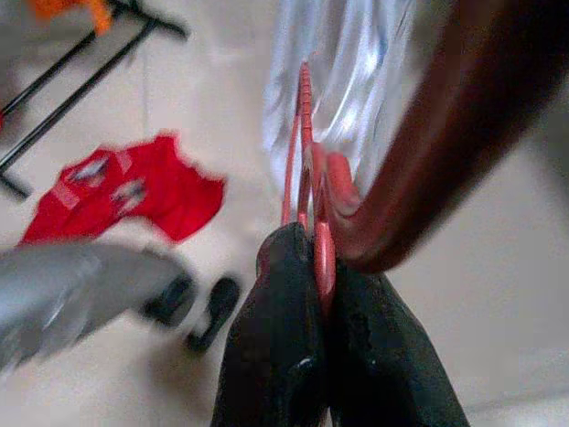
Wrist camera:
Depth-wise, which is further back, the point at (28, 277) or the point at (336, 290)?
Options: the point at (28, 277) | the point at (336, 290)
the point at (28, 277)
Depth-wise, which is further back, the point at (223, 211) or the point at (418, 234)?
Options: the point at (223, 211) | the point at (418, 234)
the point at (223, 211)
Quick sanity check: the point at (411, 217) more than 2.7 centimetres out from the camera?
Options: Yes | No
Yes
